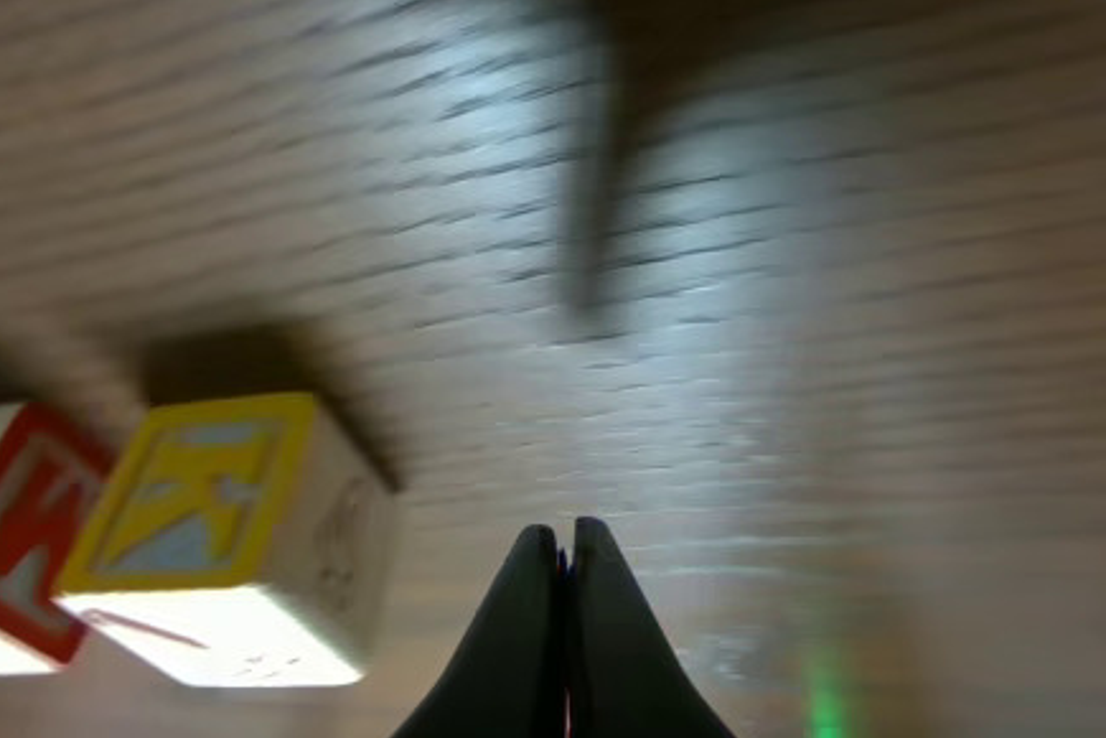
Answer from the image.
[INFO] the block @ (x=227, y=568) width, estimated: 1.7 inches.
